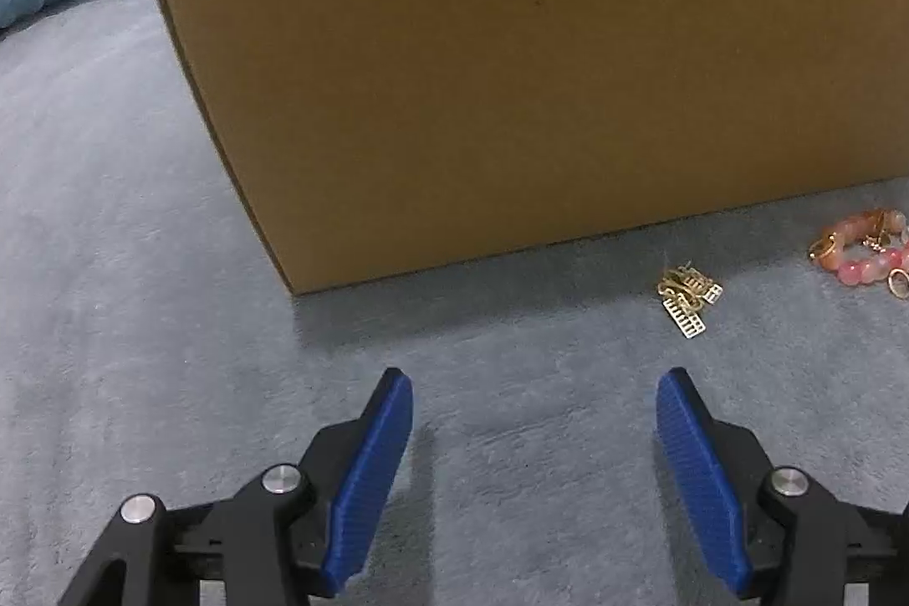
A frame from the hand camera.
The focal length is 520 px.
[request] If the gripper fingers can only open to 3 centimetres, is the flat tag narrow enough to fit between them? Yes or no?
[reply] Yes.
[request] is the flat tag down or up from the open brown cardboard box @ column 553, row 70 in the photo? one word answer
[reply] Down.
